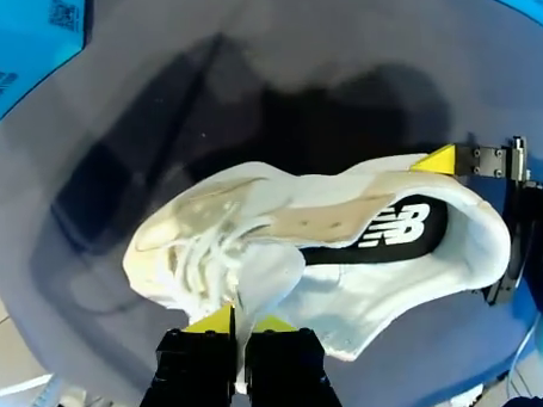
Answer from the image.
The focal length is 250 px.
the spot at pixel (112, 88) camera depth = 19.9 centimetres
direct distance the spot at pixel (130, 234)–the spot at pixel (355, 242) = 21.9 centimetres
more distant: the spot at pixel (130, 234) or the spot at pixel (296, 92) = the spot at pixel (130, 234)
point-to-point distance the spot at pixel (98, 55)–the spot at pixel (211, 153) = 17.8 centimetres
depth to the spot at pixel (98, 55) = 19.0 centimetres
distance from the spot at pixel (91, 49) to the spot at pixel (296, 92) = 23.2 centimetres
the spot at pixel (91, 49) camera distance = 18.8 centimetres
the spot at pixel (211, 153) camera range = 21.1 centimetres
